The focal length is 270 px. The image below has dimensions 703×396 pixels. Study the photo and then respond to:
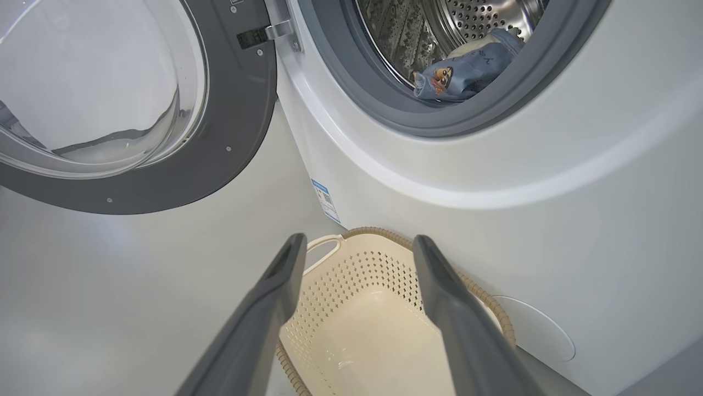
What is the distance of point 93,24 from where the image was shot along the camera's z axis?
26.4 cm

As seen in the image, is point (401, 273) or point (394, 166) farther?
point (401, 273)

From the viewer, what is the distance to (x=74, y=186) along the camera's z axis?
362 millimetres

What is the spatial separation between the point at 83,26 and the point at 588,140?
0.47 meters

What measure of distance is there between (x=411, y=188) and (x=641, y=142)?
21.5 centimetres

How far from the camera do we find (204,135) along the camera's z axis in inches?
15.22

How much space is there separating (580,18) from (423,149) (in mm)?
173

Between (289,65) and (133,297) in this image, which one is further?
(133,297)

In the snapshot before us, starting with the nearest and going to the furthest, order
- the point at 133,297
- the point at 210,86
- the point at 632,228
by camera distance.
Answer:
the point at 632,228 → the point at 210,86 → the point at 133,297

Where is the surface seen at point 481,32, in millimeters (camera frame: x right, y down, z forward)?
(222, -284, 451)

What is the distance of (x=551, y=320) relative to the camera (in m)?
0.27

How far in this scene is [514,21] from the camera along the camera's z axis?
42.5cm

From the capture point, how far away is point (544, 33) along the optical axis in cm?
16.2

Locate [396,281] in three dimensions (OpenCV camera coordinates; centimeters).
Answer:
(7.2, 13.7, 43.4)

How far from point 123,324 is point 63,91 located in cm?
44.8

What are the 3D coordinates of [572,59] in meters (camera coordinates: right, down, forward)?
(0.138, -0.087, 0.162)

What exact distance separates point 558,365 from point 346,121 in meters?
0.40

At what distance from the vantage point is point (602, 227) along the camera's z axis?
0.598ft

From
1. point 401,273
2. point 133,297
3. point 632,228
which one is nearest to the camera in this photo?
point 632,228

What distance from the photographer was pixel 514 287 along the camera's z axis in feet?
0.92

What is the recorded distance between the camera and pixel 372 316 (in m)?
0.45

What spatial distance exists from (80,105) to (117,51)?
7.8 cm

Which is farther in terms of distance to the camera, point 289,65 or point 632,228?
point 289,65
